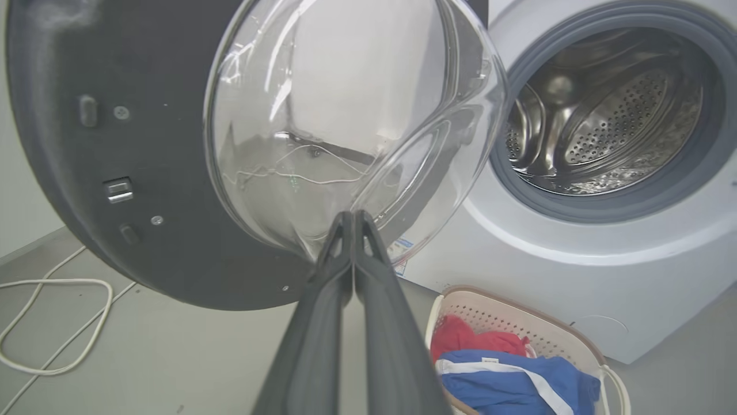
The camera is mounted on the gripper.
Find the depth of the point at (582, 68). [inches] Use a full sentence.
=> From the lens, the point at (582, 68) is about 27.0in away.
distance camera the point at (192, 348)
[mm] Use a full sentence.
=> The camera sees the point at (192, 348) at a depth of 552mm.
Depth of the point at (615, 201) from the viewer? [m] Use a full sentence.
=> The distance from the camera to the point at (615, 201) is 0.476m.
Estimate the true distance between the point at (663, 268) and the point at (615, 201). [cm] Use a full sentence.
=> Measured point to point, the point at (663, 268) and the point at (615, 201) are 14.3cm apart.
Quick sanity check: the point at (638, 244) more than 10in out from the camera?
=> Yes.
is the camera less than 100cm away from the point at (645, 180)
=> Yes.
